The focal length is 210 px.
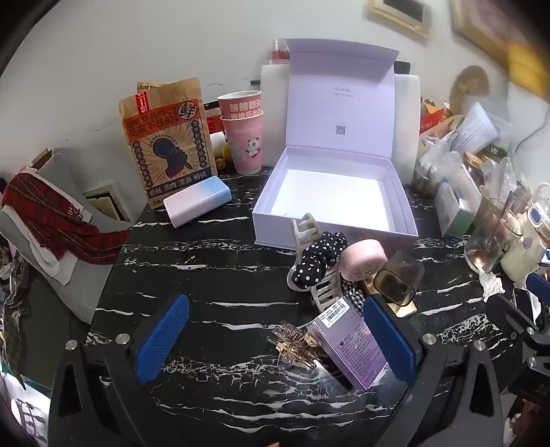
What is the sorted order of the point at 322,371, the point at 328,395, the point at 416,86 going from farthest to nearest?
the point at 416,86 > the point at 322,371 > the point at 328,395

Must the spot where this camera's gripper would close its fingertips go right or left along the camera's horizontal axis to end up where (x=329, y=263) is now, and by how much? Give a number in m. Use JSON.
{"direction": "right", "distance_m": 0.054}

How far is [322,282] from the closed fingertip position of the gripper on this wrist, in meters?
0.094

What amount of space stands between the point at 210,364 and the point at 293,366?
0.090 meters

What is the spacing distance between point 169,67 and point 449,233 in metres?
0.842

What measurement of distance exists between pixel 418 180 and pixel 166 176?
51.6cm

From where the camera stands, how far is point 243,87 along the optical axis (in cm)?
52.1

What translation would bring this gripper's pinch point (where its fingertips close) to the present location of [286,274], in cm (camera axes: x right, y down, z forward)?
(1.7, 2.0, 14.3)

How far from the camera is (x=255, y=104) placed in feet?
1.141

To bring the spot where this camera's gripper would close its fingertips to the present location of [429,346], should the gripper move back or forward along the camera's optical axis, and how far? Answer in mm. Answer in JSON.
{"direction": "back", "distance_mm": 73}

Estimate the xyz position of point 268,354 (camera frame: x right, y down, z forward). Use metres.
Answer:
(-0.006, 0.131, 0.200)

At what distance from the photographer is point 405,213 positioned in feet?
0.914

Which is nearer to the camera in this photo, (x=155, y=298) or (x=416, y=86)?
(x=155, y=298)

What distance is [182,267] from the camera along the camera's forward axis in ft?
0.944

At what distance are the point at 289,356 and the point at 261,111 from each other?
0.424m

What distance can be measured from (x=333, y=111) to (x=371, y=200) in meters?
0.194

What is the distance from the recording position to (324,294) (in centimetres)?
21.5

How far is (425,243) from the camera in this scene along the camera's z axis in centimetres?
28.9

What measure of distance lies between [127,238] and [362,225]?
0.431 m

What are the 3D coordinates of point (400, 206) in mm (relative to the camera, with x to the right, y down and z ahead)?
(209, -43, 301)

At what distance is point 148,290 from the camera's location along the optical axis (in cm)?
26.0

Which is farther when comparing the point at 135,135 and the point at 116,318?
the point at 135,135

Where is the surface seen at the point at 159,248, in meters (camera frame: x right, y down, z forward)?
(-0.192, 0.026, 0.316)

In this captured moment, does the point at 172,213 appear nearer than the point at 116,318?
No

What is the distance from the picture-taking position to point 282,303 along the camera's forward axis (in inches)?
9.61

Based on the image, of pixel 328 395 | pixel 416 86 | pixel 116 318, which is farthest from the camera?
pixel 416 86

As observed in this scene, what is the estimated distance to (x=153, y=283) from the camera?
0.268 metres
